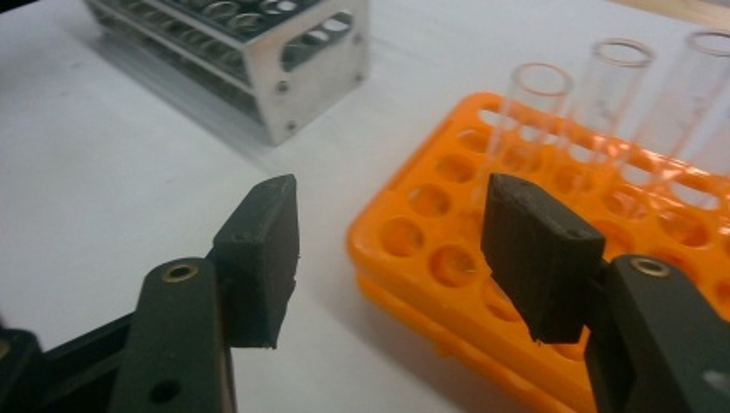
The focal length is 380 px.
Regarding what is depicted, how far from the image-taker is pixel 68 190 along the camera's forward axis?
23.6 centimetres

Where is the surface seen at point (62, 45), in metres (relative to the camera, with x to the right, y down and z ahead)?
(-0.275, -0.146, 0.338)

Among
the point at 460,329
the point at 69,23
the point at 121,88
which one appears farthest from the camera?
the point at 69,23

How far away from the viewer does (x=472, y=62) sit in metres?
0.30

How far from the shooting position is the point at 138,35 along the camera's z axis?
295mm

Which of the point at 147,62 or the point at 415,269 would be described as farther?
the point at 147,62

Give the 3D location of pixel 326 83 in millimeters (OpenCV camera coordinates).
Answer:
(-26, -84, 257)

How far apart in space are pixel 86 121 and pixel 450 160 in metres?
0.27

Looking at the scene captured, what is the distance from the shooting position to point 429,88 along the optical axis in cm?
28.3

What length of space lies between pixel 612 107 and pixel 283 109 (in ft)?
0.59

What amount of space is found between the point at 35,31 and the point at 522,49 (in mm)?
447

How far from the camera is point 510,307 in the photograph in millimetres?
133

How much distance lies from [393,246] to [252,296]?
84 millimetres

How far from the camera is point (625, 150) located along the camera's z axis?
172 mm

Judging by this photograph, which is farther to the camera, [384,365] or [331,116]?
[331,116]

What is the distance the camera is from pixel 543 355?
0.12 meters

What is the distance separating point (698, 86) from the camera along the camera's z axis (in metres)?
0.11

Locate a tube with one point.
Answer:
(527,110)
